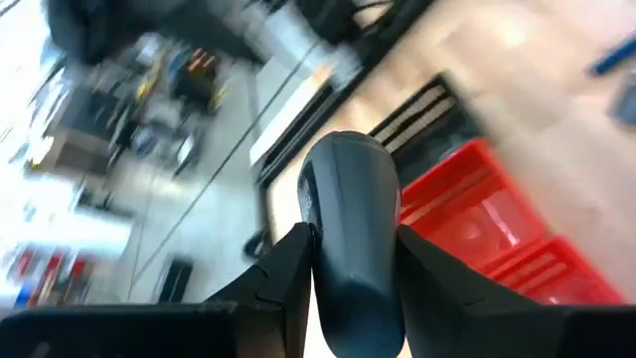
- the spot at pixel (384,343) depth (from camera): 8.6 centimetres
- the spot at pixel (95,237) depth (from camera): 340.5 centimetres
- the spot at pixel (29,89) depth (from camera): 273.8 centimetres
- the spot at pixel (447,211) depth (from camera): 36.7 centimetres
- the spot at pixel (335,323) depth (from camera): 8.7 centimetres
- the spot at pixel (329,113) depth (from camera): 63.1 centimetres
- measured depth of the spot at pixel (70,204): 320.5 centimetres
